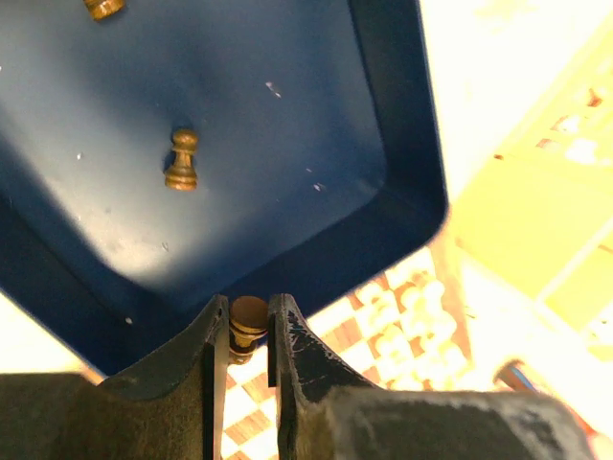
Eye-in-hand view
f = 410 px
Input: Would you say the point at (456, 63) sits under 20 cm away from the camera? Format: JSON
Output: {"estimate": false}
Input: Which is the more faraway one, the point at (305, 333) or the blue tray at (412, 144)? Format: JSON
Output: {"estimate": "blue tray at (412, 144)"}
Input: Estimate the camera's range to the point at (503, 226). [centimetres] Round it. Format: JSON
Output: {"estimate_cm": 27}
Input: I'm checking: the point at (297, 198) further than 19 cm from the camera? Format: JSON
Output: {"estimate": true}
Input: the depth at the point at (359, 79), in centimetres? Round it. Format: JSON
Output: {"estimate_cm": 22}
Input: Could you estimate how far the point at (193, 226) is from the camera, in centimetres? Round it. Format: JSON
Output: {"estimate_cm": 22}
